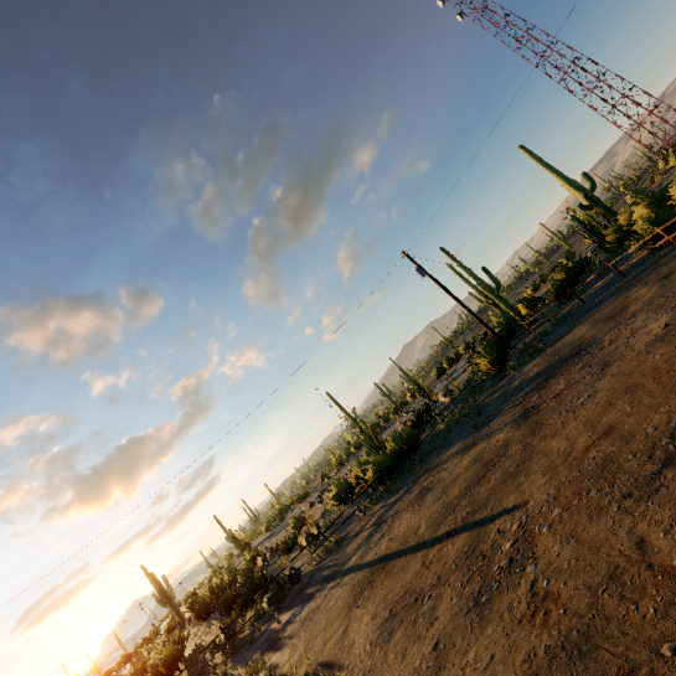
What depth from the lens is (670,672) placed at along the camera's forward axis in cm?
301

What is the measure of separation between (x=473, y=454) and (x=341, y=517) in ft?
41.3

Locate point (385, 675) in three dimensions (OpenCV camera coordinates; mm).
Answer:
(707, 5091, 6019)

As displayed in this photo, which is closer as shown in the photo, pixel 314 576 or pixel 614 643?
pixel 614 643

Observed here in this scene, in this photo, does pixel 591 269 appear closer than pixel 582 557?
No

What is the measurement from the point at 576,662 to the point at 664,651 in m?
0.81

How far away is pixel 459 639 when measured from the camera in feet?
17.5

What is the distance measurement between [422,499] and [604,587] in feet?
29.0

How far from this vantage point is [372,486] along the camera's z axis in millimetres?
19390

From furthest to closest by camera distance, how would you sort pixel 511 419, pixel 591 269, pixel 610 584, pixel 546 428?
pixel 591 269 > pixel 511 419 > pixel 546 428 > pixel 610 584

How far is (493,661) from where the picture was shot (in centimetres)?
449

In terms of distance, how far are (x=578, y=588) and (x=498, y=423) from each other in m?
9.23

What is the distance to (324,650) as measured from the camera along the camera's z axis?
8.71 m

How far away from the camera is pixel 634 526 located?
4476mm

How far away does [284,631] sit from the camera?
40.4 feet

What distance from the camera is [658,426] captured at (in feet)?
18.7

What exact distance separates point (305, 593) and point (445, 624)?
33.5 feet

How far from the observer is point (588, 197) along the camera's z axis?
1015 inches

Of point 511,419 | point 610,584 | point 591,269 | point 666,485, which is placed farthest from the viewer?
point 591,269

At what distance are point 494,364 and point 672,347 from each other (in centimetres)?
1322

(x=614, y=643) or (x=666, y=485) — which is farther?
(x=666, y=485)

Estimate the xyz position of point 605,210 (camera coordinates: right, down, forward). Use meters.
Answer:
(17.25, -8.20, 26.03)

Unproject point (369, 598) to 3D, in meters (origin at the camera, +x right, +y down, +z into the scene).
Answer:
(0.71, 6.04, 9.22)
